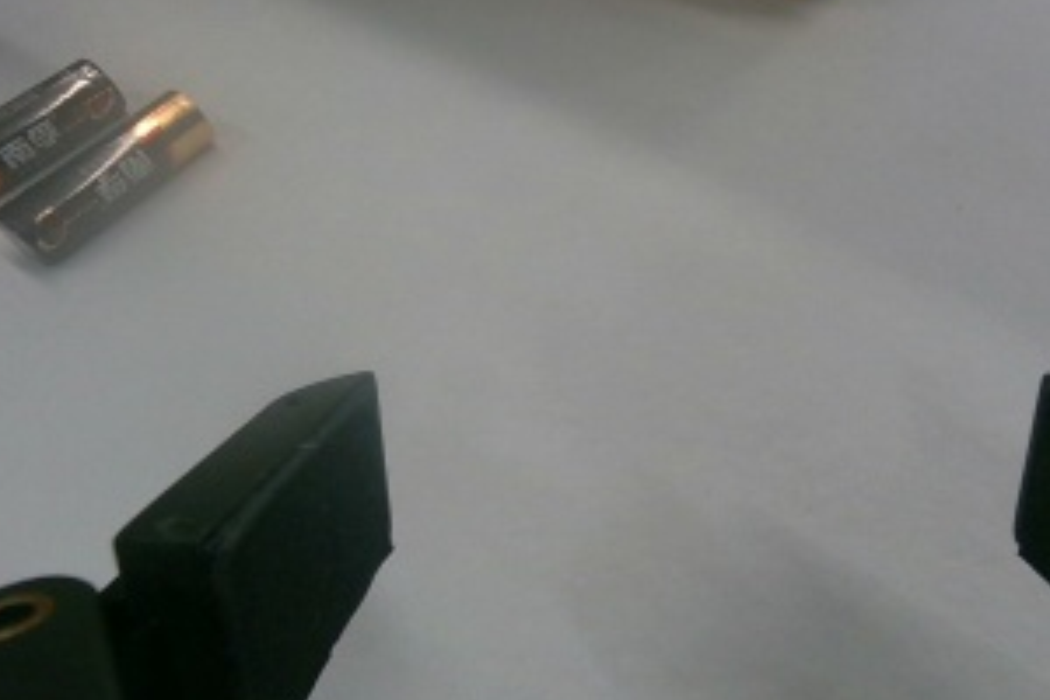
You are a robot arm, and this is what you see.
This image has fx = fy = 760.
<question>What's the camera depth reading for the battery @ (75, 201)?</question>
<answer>About 0.163 m</answer>
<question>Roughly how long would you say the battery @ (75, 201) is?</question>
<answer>About 0.048 m</answer>
